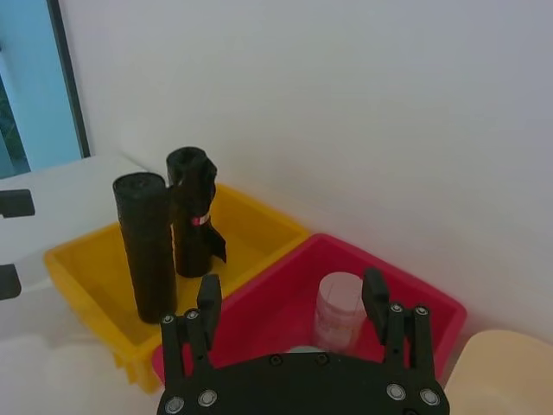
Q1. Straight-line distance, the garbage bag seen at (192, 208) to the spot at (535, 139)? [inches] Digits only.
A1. 12.4

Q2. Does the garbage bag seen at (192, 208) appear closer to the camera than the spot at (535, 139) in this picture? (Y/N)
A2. N.

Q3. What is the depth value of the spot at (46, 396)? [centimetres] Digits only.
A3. 29.5

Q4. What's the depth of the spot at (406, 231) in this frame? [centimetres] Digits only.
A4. 35.7

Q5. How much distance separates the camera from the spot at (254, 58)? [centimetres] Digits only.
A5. 40.4

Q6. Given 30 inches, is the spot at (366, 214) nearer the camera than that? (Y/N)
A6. Y.

